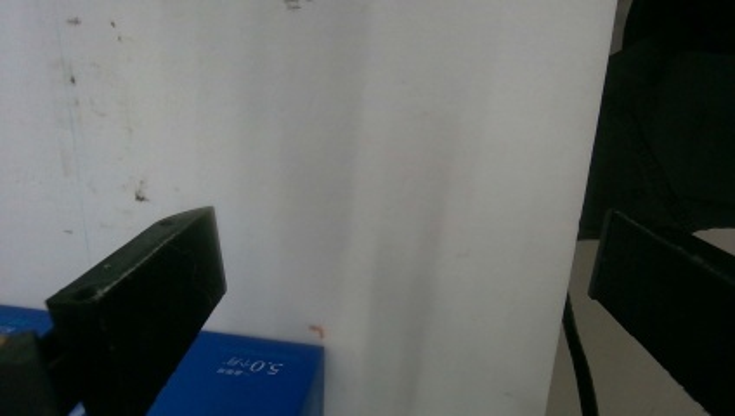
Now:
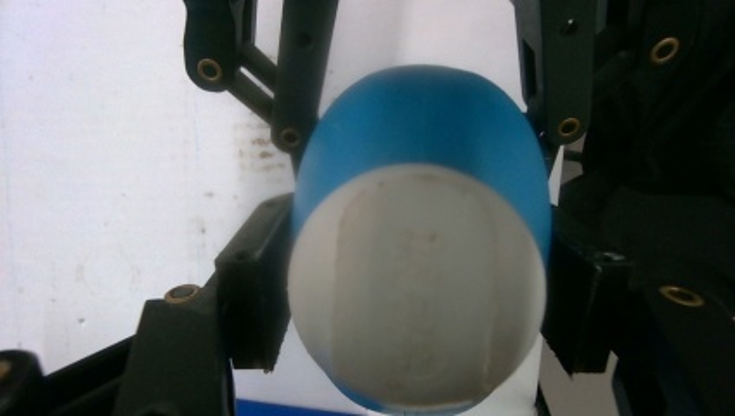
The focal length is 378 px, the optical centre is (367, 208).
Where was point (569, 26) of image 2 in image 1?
moved
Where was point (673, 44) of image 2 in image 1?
moved
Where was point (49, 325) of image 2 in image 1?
out of view
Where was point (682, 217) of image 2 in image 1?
out of view
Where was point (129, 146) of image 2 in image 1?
out of view
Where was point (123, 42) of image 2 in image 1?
out of view
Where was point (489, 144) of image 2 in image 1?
moved
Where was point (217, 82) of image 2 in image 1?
moved
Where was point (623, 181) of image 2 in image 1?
[692, 39]
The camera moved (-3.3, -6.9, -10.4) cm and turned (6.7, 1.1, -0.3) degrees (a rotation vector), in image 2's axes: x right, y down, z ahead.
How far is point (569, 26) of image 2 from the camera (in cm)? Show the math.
In image 1: it moved, so can't triangulate
Estimated depth ≈ 6.7 cm
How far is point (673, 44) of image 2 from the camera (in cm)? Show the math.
In image 1: it moved, so can't triangulate
Estimated depth ≈ 7.9 cm
